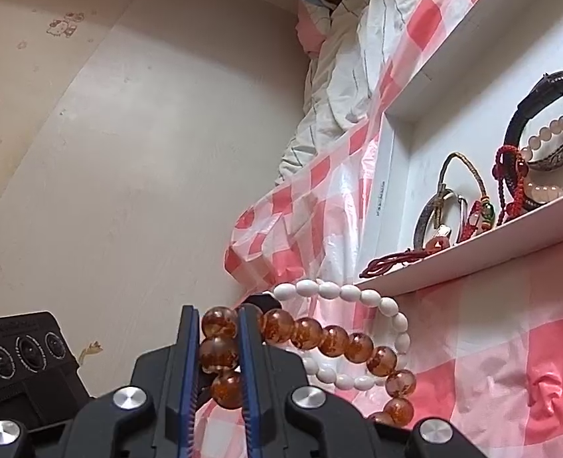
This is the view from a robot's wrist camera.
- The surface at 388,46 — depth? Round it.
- About 0.59 meters
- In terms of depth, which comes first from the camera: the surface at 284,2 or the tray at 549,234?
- The tray at 549,234
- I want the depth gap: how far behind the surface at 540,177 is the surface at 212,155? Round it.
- About 0.82 meters
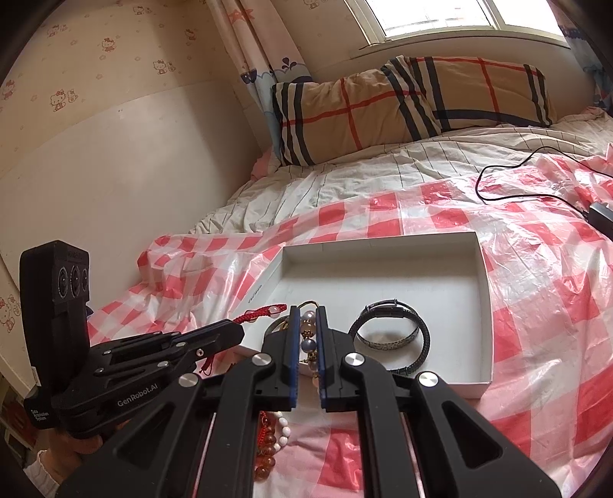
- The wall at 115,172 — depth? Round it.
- About 0.58 meters
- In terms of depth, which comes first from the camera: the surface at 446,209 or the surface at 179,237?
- The surface at 446,209
